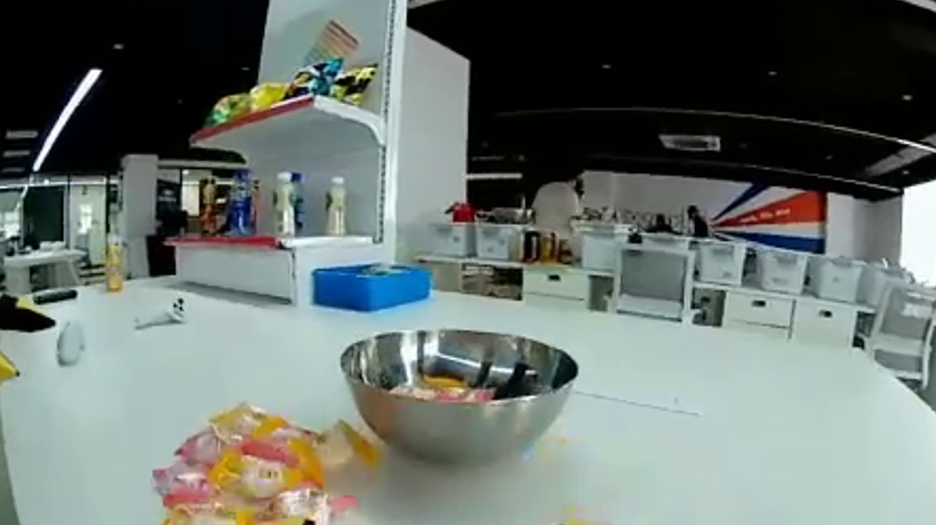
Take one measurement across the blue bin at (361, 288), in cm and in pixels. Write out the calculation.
Physical span ~ 30.5 cm
Edge pixels: (314, 287), (428, 287)
Span in pixels = 428 - 314 = 114 px
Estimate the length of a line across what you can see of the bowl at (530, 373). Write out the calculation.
Physical span ~ 15.5 cm
Edge pixels: (354, 397), (566, 397)
Span in pixels = 566 - 354 = 212 px
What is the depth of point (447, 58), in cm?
336.4
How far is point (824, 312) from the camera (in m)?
1.684
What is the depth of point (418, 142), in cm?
318.7
